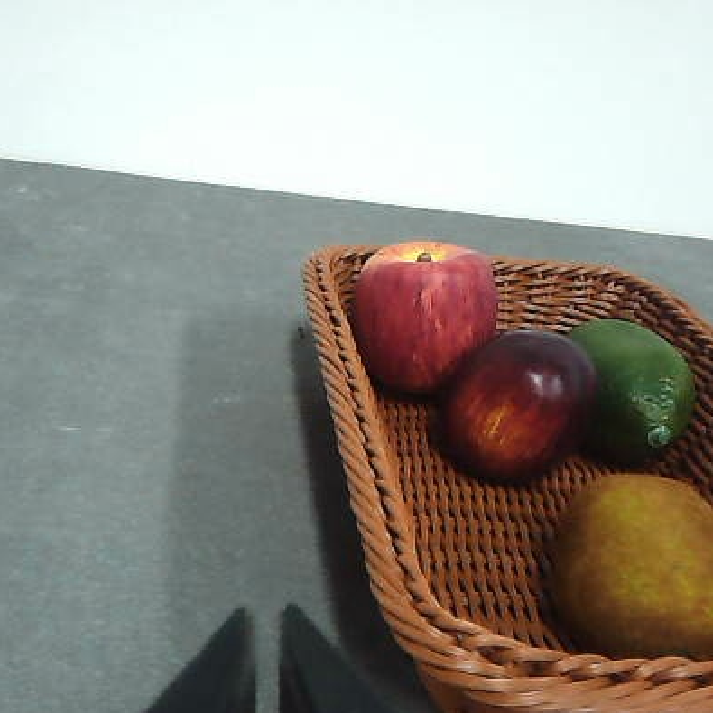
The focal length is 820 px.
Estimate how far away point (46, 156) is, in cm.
69.9
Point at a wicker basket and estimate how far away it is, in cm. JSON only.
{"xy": [453, 542], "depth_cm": 31.8}
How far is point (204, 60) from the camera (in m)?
0.661
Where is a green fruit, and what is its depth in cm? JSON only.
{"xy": [645, 392], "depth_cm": 35.0}
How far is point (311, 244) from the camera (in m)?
0.614
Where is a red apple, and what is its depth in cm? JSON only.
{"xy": [425, 302], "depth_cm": 36.8}
